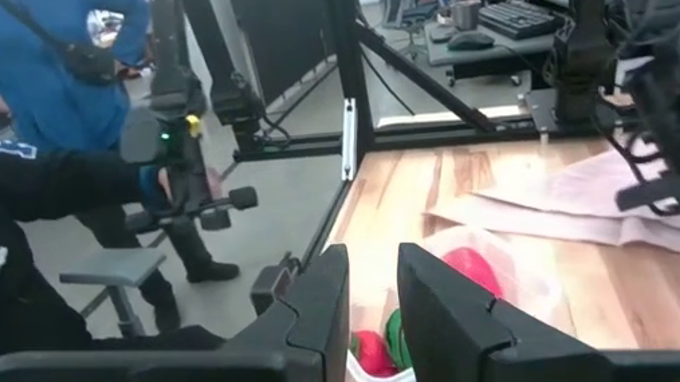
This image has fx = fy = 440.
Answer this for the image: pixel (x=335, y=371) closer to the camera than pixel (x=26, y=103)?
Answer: Yes.
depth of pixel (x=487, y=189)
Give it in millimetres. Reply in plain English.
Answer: About 638 mm.
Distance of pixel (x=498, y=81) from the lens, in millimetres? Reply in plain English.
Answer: 1146 mm from the camera.
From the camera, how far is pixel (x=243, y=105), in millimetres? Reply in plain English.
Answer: Estimated at 852 mm.
